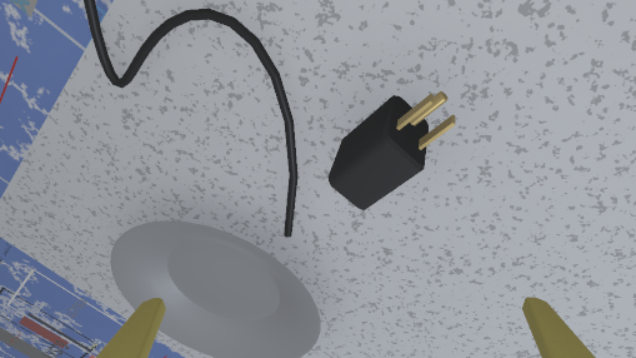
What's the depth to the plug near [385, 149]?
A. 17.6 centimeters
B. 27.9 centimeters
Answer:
A.
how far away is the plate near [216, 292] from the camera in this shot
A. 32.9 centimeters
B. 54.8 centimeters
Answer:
A.
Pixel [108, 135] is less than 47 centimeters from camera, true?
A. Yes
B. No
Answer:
A.
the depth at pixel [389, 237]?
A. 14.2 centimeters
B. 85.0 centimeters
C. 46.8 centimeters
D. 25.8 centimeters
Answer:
D.
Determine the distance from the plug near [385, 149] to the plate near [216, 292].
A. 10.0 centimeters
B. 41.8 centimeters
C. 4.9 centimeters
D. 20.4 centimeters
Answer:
D.
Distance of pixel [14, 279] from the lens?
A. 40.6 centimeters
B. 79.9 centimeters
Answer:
A.
